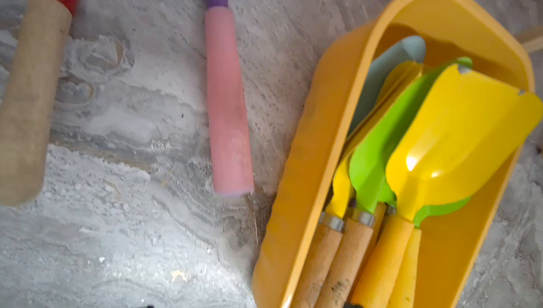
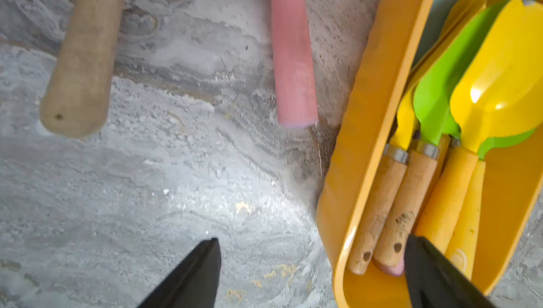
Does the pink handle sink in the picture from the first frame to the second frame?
no

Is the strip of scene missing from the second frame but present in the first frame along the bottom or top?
top

